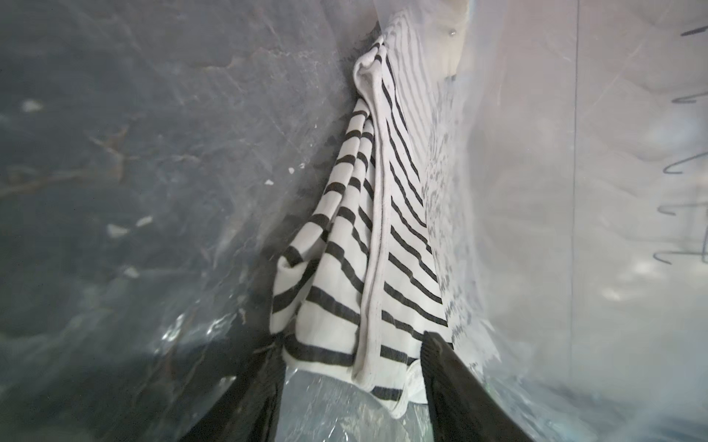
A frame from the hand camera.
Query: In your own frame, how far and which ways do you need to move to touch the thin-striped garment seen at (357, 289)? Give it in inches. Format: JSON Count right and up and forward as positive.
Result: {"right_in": 0.1, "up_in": 0.4, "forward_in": 0.9}
